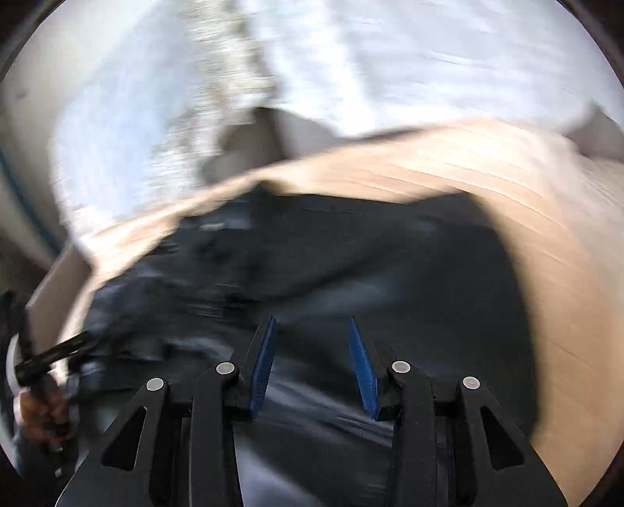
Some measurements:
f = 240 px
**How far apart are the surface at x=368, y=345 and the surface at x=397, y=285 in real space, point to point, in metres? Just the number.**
0.101

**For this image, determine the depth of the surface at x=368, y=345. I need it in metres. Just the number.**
0.091

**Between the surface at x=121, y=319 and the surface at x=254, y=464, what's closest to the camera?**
surface at x=254, y=464

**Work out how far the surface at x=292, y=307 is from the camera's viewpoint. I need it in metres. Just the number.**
0.209

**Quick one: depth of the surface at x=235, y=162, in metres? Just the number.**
0.375

